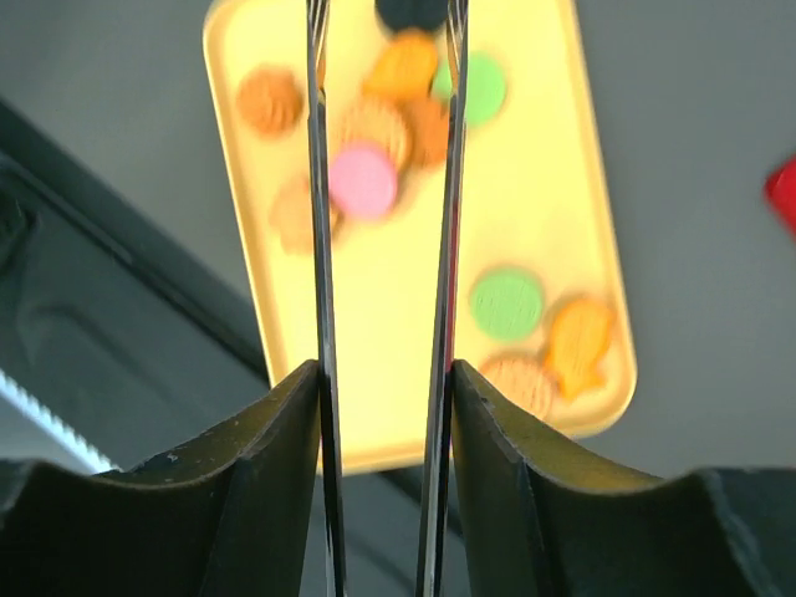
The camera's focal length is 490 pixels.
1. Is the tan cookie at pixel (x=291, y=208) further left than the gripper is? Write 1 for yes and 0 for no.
1
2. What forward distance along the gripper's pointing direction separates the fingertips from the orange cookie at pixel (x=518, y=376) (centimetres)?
8 centimetres
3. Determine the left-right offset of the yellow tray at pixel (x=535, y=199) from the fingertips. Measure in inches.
right 3 inches
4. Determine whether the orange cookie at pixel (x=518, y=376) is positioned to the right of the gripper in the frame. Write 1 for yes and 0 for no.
1
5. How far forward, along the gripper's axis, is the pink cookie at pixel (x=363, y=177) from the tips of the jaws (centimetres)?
16 centimetres
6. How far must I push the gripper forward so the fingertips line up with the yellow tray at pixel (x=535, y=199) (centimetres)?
16 centimetres
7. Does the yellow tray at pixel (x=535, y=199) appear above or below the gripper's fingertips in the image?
above
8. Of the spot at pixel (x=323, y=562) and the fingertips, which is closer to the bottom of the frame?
the spot at pixel (x=323, y=562)
